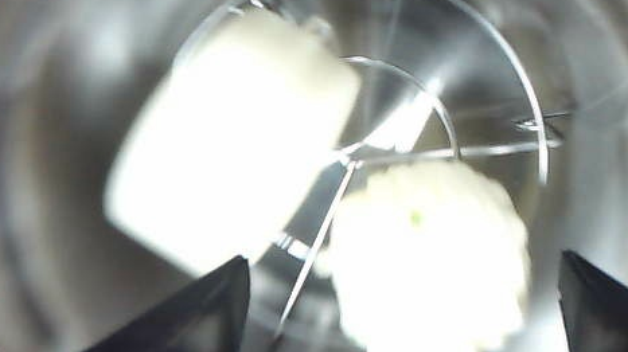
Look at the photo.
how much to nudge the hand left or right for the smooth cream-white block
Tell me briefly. Should be 0.038 m to the left.
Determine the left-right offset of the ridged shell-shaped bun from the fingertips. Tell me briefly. 0.005 m to the right, roughly.
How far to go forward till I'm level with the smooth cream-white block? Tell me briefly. 0.016 m from the fingertips.
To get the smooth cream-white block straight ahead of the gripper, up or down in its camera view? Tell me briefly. Up, as the camera sees it.
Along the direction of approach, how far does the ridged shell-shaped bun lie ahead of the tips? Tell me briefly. That'd be 0.017 m.
